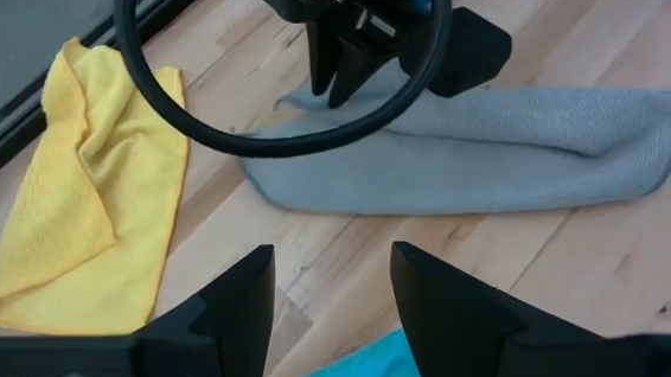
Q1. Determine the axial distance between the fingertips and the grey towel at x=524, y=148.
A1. It's 0.205m.

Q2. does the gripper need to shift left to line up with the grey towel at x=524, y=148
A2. No

